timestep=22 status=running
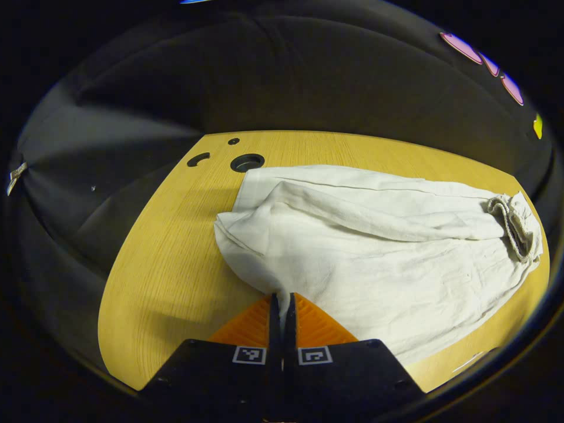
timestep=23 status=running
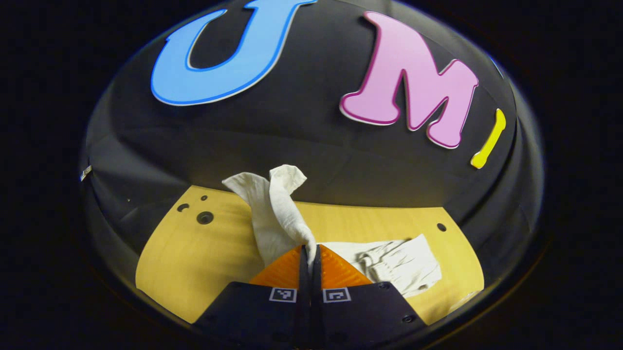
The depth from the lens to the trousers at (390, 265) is 0.303 m.
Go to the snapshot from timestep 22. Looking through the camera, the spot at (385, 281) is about 0.136 m away.
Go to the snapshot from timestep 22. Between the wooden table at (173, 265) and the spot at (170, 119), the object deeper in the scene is the spot at (170, 119).
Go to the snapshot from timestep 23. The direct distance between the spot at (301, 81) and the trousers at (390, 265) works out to 0.488 m.
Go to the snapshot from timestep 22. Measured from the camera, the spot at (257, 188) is 0.225 m away.
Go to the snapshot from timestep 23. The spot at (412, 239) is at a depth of 0.392 m.
